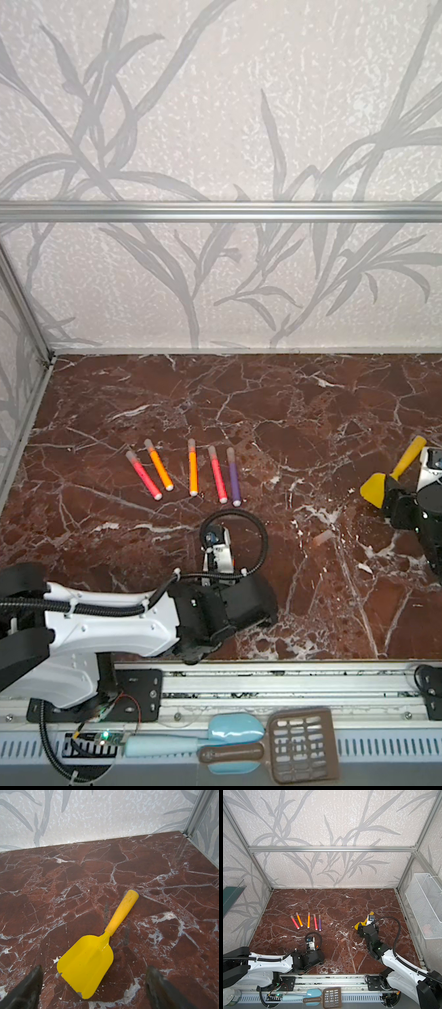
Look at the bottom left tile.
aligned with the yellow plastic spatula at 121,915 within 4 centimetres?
nope
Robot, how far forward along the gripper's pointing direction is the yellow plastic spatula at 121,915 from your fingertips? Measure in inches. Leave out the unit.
5.5
